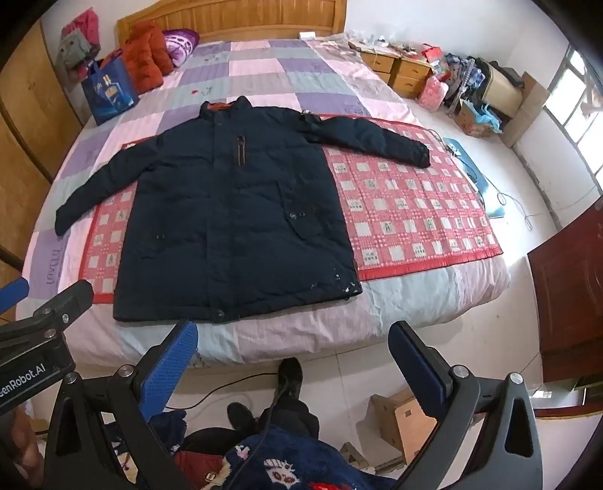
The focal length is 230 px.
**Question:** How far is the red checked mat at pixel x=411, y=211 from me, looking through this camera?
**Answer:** 25.0 inches.

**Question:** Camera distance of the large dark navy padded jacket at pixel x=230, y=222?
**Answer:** 21.8 inches.

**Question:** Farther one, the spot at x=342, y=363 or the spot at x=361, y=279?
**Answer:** The spot at x=342, y=363.

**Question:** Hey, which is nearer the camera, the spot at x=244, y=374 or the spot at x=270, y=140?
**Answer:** The spot at x=270, y=140.

